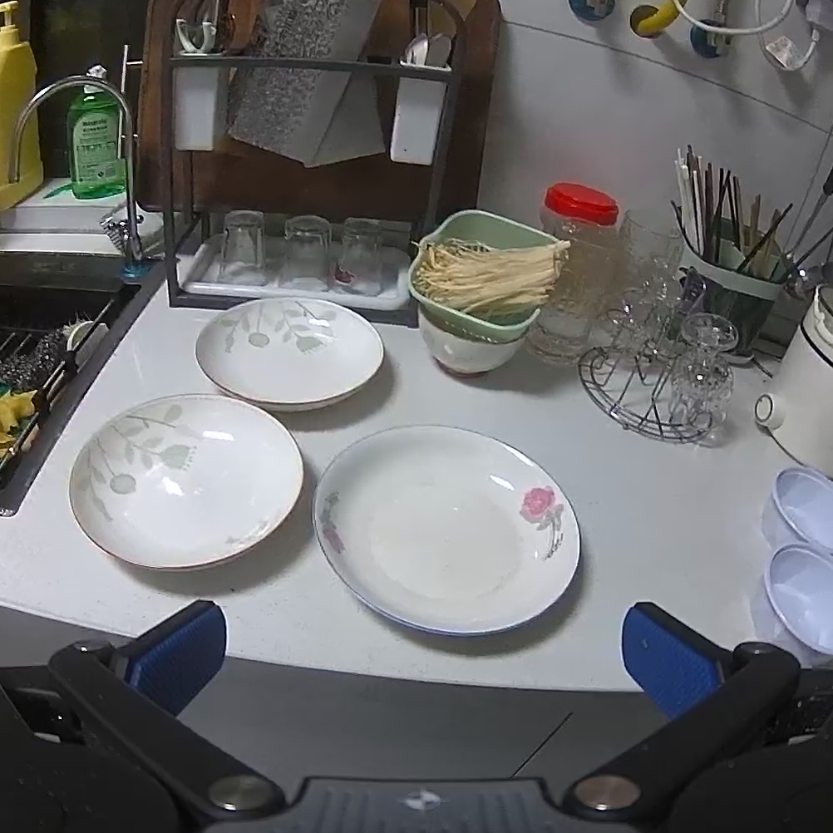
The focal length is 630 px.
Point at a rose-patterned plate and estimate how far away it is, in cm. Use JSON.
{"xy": [446, 529], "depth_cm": 48.8}
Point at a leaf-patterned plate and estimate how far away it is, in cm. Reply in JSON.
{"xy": [187, 478], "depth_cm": 48.2}
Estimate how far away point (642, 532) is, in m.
0.53
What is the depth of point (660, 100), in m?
0.64
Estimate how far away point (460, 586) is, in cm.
45.1
